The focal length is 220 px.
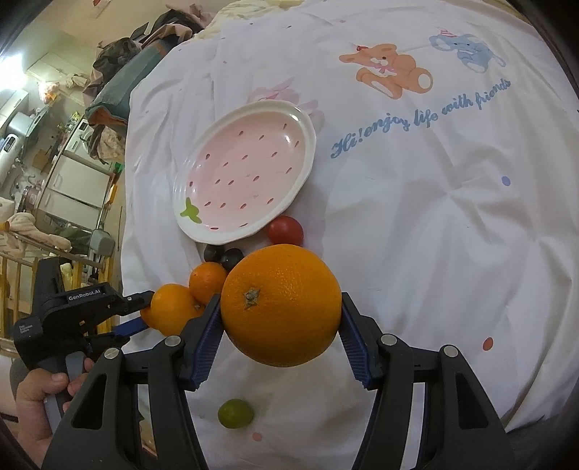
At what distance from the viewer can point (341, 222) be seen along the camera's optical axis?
0.181 m

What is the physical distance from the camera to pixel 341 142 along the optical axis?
20.4cm

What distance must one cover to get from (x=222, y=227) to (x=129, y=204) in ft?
0.798

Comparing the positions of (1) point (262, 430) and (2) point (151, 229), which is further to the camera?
(2) point (151, 229)

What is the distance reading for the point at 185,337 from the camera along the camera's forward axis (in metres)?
0.077

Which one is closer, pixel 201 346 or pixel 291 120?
pixel 201 346

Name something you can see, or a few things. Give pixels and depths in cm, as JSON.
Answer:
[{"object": "plate", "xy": [246, 174], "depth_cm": 26.3}, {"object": "red tomato", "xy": [285, 231], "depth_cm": 19.3}, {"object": "green grape", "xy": [235, 413], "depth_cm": 14.9}]

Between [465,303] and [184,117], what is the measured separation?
0.498 meters

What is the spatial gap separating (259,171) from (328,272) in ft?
0.614

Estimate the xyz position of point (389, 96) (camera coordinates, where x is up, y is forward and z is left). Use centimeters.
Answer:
(15.9, 18.7, -12.0)

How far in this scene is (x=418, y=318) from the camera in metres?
0.128

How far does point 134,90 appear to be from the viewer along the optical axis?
0.393 m

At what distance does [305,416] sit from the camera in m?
0.138

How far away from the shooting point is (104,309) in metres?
0.157

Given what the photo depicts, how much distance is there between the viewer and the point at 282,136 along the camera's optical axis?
251 millimetres

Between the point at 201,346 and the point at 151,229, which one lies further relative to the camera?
the point at 151,229

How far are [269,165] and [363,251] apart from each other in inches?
5.91

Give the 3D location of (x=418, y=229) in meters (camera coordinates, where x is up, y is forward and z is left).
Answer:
(0.009, 0.150, -0.107)
